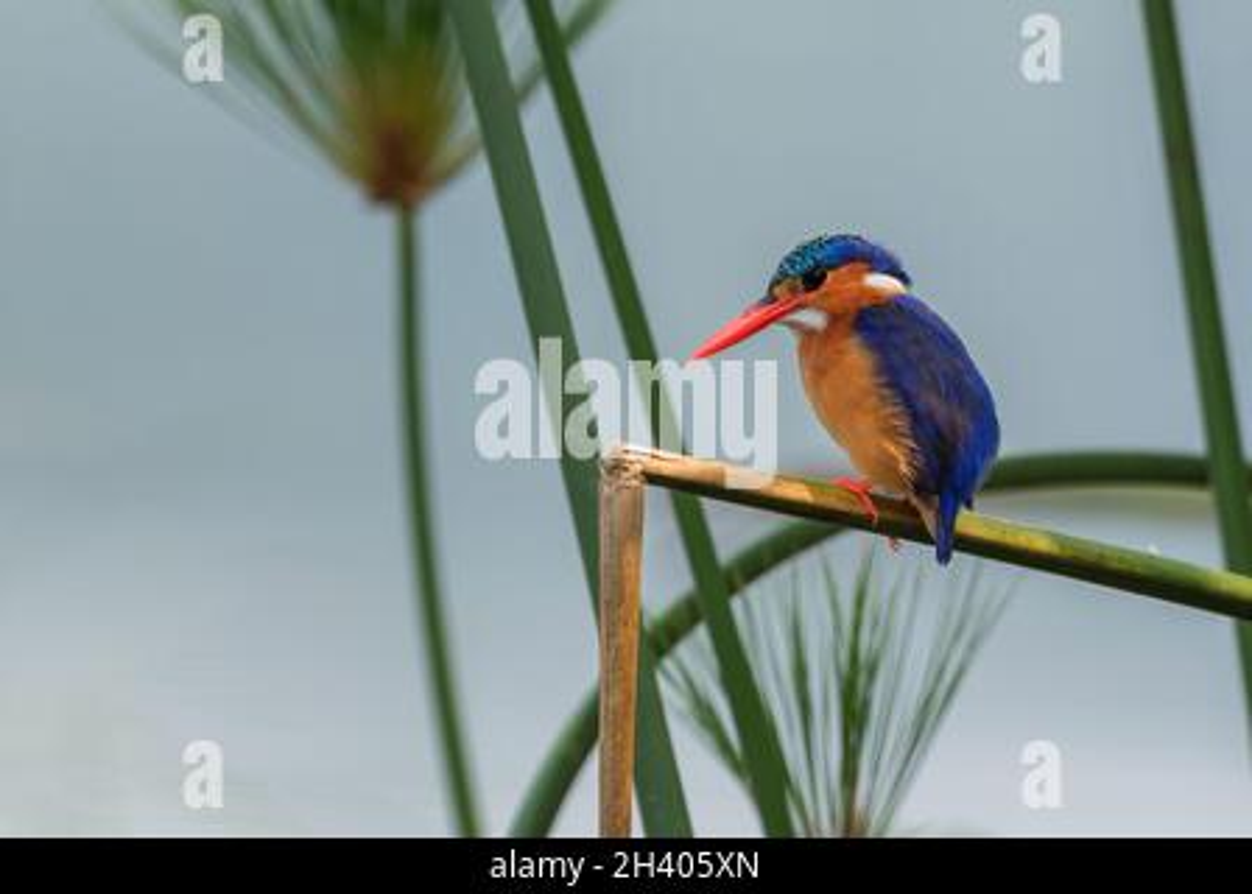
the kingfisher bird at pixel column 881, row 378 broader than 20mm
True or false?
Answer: true
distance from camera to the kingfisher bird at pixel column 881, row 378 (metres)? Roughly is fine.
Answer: 0.93
